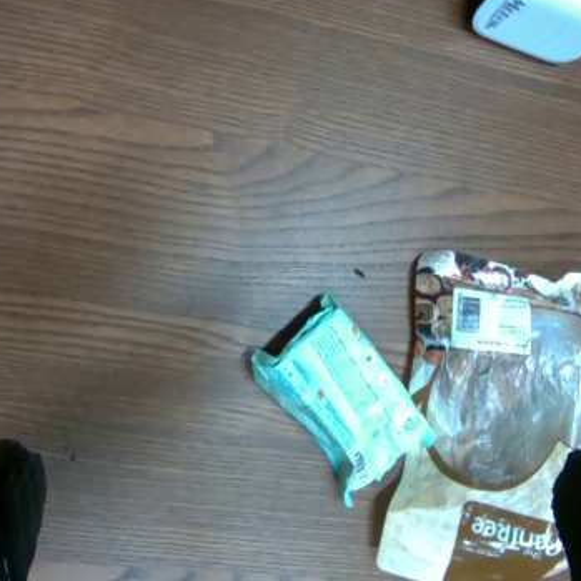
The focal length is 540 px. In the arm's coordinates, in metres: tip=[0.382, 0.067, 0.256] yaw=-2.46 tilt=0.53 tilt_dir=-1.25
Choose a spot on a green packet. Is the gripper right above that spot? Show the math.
Green packet: at (328, 378)
Spot straight below the gripper: (210, 347)
Offset right in the picture ~ 0.072 m
Offset up in the picture ~ -0.017 m
Picture right, in the arm's axes = (cos(yaw), sin(yaw)) = (cos(-2.46), sin(-2.46)) = (-0.777, -0.630)
Picture up, in the arm's axes = (-sin(yaw), cos(yaw)) = (0.630, -0.777)
Move = offset right * picture right + offset up * picture up = 0.072 * (-0.777, -0.630) + (-0.017) * (0.630, -0.777) = (-0.067, -0.032) m
Goal = tip + move = (0.382, 0.067) + (-0.067, -0.032) = (0.315, 0.035) m
Distance to move = sqrt((-0.067)**2 + (-0.032)**2) = 0.074 m
Lined up (within 0.02 m)? 0.074 >= 0.02, so no
